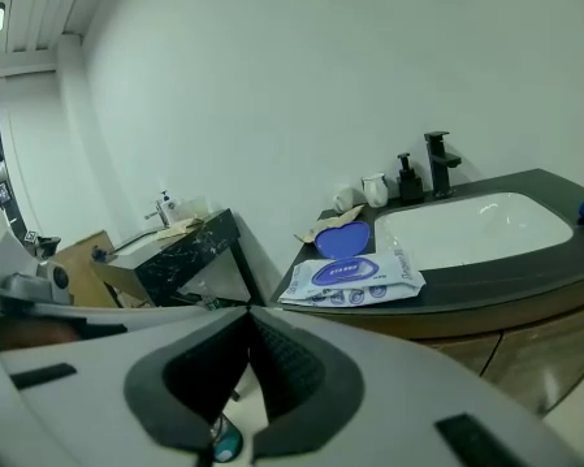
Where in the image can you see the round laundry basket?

The camera can't see the round laundry basket from here.

What's the camera depth reading for the pack? Reply in plain English.

Looks like 308 mm.

What's the spatial distance between the point at (232, 301) and the point at (126, 87)? Reply in plain English.

Around 1450 mm, point to point.

